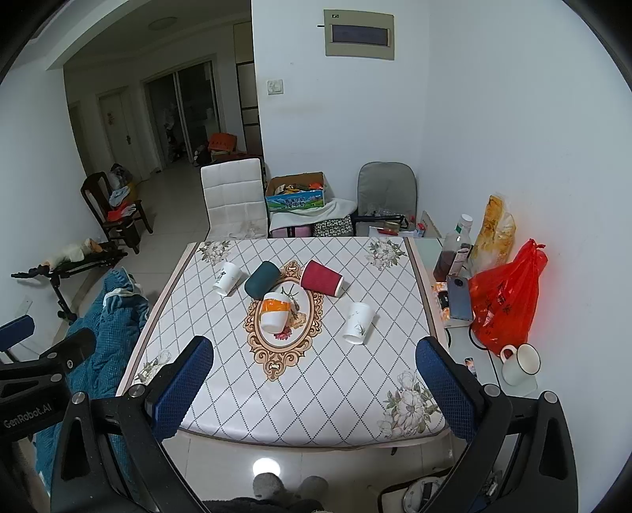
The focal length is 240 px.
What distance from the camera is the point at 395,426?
1.401 feet

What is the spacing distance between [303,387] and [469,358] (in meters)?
0.44

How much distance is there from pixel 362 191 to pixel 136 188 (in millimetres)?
4302

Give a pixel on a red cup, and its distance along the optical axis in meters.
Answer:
[321, 277], 0.675 meters

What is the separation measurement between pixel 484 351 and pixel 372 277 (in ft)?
1.40

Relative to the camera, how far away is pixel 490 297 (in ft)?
1.76

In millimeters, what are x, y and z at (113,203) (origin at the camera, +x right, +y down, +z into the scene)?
(-2079, -661, 1814)

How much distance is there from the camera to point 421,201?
1389 millimetres

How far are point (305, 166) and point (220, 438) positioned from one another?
4.786ft

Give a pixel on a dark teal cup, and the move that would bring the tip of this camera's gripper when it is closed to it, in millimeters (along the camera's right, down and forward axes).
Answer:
(262, 279), offset (-152, -1, 569)

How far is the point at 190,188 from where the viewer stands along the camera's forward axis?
316.3 centimetres

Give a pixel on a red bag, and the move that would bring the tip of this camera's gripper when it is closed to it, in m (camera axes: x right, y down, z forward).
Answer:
(506, 300), offset (0.488, 0.048, 0.342)

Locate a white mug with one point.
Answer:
(520, 363)

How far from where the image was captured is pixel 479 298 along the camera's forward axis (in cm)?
58.0

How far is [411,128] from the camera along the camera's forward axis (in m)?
1.20

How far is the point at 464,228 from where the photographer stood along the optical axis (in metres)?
0.59

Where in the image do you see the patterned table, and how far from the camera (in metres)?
(324, 391), 0.502 metres

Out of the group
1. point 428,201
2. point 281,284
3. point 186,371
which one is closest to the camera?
point 186,371

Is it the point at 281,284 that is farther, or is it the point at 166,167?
the point at 166,167

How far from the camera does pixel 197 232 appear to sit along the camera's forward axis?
229.1 centimetres

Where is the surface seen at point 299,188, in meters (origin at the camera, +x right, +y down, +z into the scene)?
(-0.089, -0.495, 1.466)

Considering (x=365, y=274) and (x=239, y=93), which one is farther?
(x=239, y=93)

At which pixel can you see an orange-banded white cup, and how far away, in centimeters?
[273,311], 59.9 centimeters
